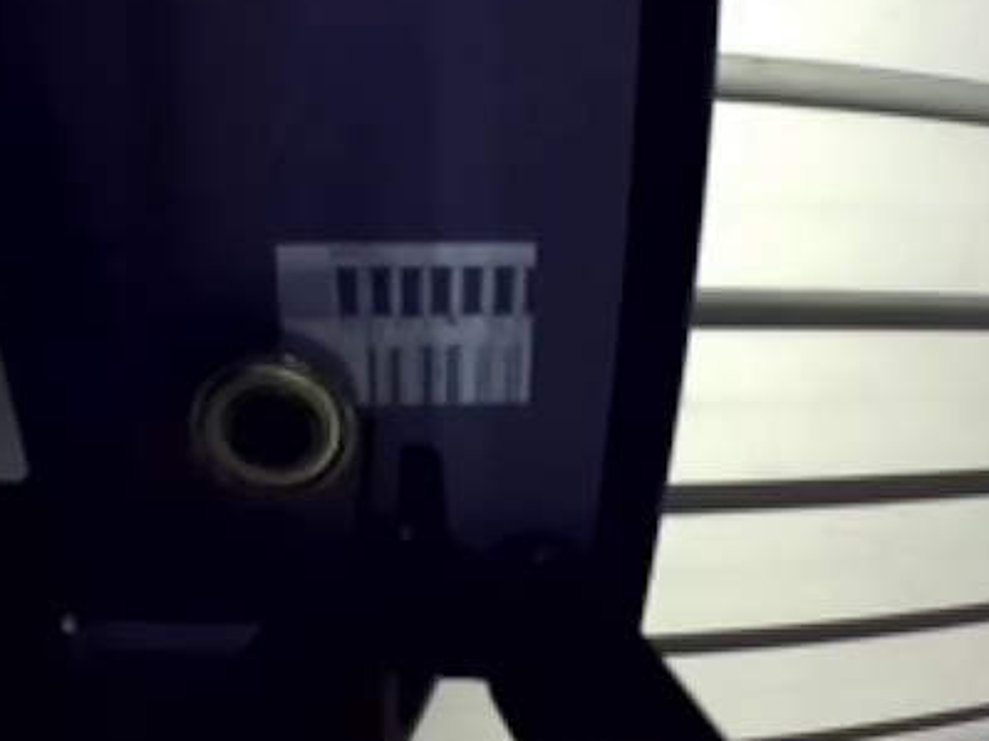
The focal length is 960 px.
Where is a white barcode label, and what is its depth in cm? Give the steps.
Pixel: (415, 311)
Opposite edges: (283, 324), (531, 324)
Size in the image = 531 - 283 = 248 px
True size ≈ 4.9 cm
Distance = focal length * true size / size in the image = 960 * 4.9 / 248 = 19.0 cm
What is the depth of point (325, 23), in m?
0.16
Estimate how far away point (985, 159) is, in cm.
17.8
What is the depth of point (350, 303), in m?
0.19
